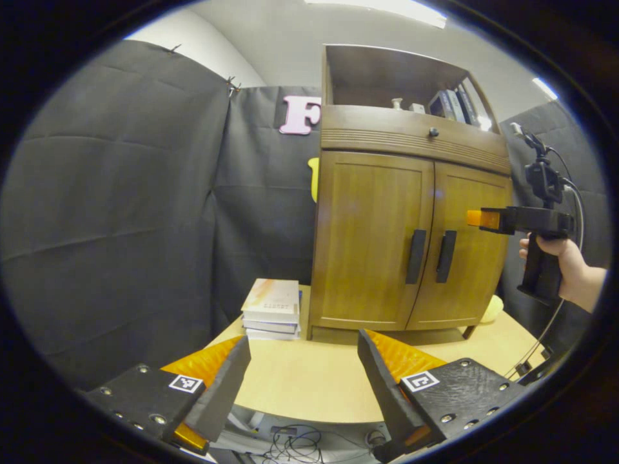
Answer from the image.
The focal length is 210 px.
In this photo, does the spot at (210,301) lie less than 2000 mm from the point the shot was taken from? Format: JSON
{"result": true}

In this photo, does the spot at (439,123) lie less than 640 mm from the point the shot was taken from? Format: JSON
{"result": true}

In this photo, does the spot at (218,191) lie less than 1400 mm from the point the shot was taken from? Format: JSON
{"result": true}

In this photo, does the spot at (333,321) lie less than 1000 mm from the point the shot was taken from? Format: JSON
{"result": true}

